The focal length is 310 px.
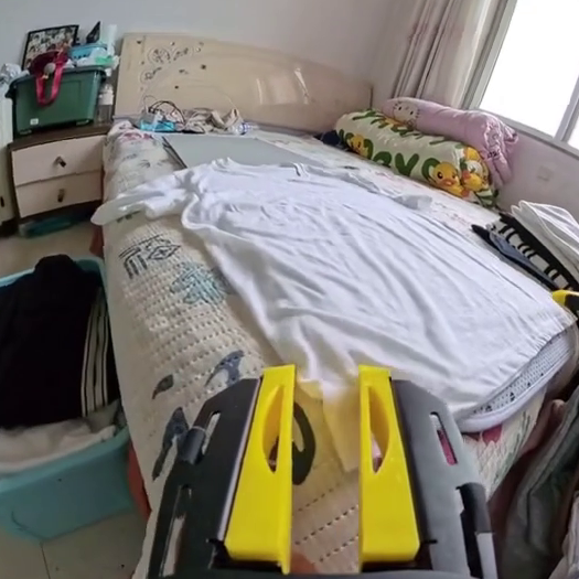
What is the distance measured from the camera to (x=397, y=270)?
0.395 m

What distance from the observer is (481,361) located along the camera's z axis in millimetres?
266

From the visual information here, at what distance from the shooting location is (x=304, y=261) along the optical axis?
1.185 ft

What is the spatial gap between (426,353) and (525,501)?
46.8 centimetres

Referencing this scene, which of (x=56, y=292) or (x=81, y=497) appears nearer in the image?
(x=81, y=497)

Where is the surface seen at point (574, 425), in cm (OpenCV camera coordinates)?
(50.8, 21.3, 36.3)

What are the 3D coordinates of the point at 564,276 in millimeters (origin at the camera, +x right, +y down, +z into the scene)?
(747, -81, 651)

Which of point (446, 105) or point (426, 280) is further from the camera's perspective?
point (446, 105)

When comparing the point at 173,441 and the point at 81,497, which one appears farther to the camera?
the point at 81,497

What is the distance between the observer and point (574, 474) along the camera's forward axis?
1.079 feet

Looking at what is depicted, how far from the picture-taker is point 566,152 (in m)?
1.508

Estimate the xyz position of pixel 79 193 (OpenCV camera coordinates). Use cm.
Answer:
(-125.3, -63.1, 163.2)

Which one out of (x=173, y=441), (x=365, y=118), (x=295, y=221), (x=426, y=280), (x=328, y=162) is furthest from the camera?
(x=365, y=118)

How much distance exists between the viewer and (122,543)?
477mm

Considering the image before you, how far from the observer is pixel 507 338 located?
1.042 feet

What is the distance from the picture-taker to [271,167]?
846 mm

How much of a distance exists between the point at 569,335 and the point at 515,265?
34.9cm

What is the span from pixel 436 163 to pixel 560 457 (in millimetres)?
1705

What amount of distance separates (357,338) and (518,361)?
8.12 inches

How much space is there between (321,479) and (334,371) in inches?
3.06

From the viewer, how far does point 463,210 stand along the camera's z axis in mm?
1228

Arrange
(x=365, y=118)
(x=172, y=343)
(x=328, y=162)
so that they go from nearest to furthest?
(x=172, y=343)
(x=328, y=162)
(x=365, y=118)

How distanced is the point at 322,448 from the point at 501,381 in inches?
7.82
